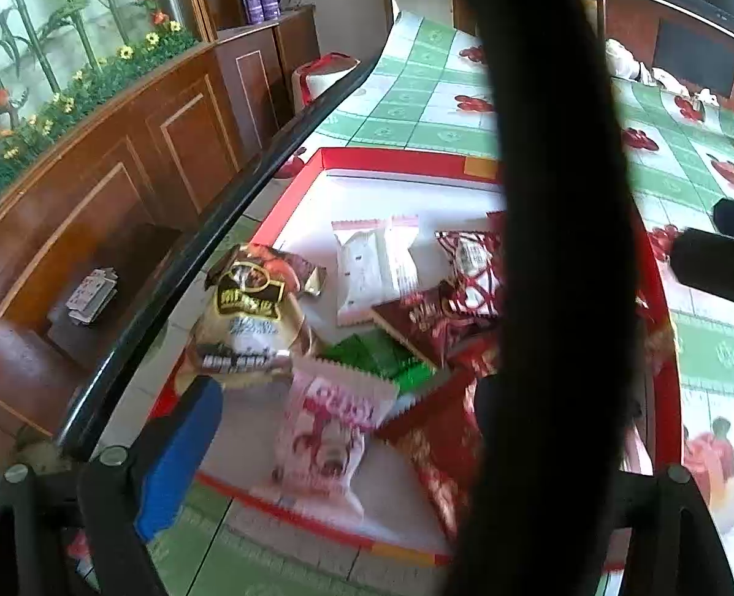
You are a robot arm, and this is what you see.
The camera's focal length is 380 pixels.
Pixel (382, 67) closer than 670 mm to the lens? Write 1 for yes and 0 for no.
1
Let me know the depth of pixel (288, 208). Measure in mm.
268 mm.
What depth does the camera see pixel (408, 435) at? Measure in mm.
158 mm.
